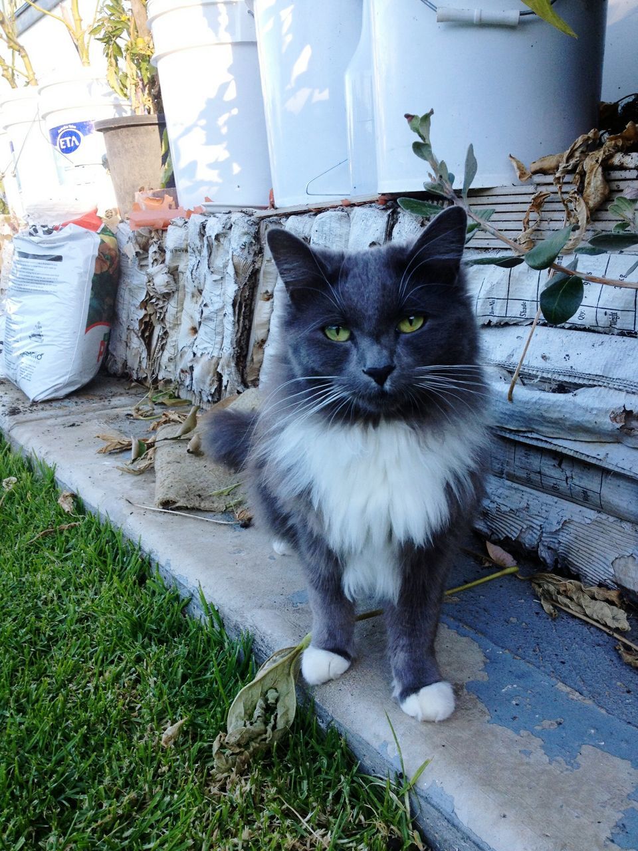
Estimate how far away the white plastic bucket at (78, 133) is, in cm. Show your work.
Opposite edges: (72, 71), (111, 209)
Actual span ≈ 39.3 cm
Apparent span = √((111 - 72)² + (209 - 71)²) = 143 px
Focal length ≈ 660 px
Depth = focal length × actual span / apparent span = 660 × 39.3 / 143 = 181.4 cm
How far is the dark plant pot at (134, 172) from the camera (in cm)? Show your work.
Opposite edges: (126, 116), (126, 217)
Actual span ≈ 25.1 cm
Apparent span = 217 - 116 = 101 px
Depth = focal length × actual span / apparent span = 660 × 25.1 / 101 = 164.0 cm
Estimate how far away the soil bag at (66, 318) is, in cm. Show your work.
Opposite edges: (70, 220), (44, 401)
Actual span ≈ 35.8 cm
Apparent span = √((70 - 44)² + (401 - 220)²) = 183 px
Depth = focal length × actual span / apparent span = 660 × 35.8 / 183 = 129.1 cm
